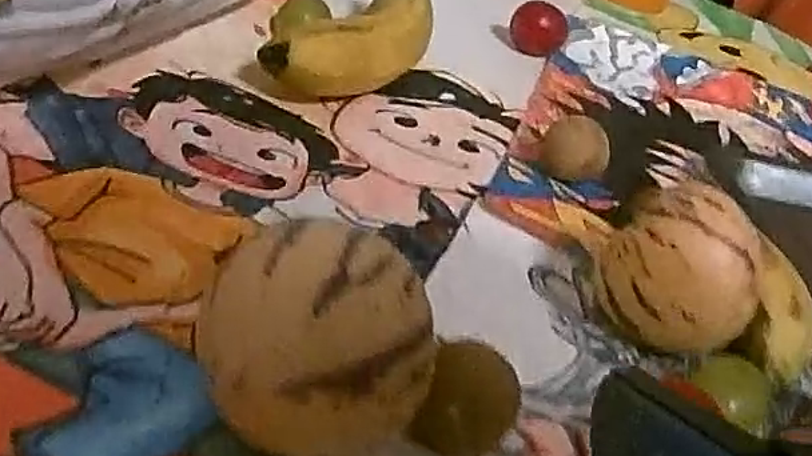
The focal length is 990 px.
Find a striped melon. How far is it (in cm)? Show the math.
Position in the image: (315, 343)
Endpoints: (210, 384), (426, 295)
Size in the image = √((426 - 210)² + (384 - 295)²) = 234 px
True size ≈ 4.8 cm
Depth = focal length · true size / size in the image = 990 · 4.8 / 234 = 20.3 cm
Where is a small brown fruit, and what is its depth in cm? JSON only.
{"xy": [466, 395], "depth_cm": 21.9}
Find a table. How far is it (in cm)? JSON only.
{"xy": [480, 0], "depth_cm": 60.1}
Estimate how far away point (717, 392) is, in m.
0.247
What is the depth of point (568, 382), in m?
0.261
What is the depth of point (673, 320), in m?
0.268
